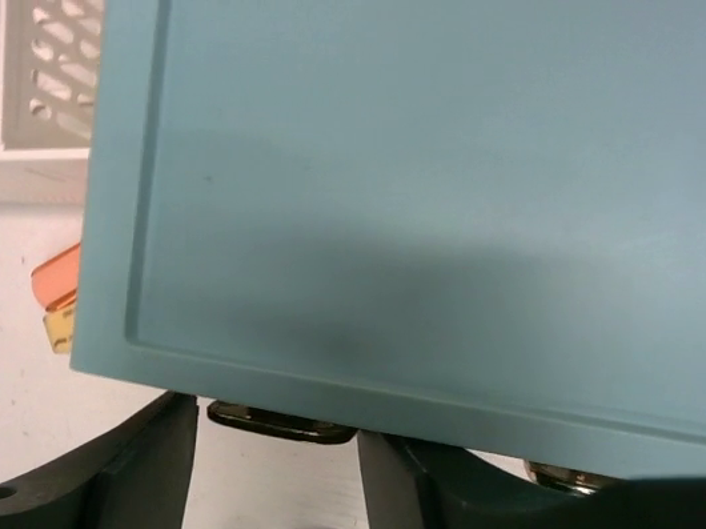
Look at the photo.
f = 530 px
Input: How far does the camera sit from the teal-topped box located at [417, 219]?
Output: It's 0.095 metres away.
Input: Does aligning the hand with the teal-topped box involve moving right?
Output: yes
